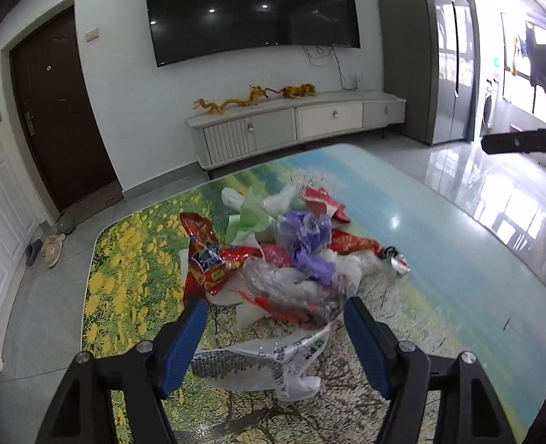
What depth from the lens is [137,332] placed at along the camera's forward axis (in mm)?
202

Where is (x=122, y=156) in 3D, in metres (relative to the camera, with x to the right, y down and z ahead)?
(-1.024, -0.462, 1.305)

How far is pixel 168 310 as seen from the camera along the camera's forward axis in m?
0.22

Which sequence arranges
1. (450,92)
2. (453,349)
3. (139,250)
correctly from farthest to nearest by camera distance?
(450,92)
(139,250)
(453,349)

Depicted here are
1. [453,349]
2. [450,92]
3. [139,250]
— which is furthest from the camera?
[450,92]

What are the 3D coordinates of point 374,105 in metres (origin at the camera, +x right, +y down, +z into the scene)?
(0.809, -0.953, 1.591)

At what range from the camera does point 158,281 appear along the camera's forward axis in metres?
0.26

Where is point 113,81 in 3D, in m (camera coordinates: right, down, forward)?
(-0.991, -0.900, 1.001)

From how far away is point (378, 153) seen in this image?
159.6cm

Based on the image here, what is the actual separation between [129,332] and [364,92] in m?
2.22

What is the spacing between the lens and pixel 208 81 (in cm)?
128.6

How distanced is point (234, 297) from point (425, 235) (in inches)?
9.88

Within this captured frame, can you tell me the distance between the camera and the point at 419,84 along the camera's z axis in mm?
1482

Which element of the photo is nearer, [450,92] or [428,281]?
[428,281]

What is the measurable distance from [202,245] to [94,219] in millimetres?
1762

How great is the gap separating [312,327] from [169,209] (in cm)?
32.3

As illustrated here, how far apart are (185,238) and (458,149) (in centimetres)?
251.0

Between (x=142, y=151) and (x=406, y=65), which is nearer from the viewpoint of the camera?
(x=142, y=151)

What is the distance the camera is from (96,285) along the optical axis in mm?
261

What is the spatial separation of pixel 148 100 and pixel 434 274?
161.3 cm

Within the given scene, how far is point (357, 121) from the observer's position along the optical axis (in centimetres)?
161.7

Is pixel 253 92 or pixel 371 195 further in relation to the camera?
pixel 253 92

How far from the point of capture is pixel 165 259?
11.31 inches
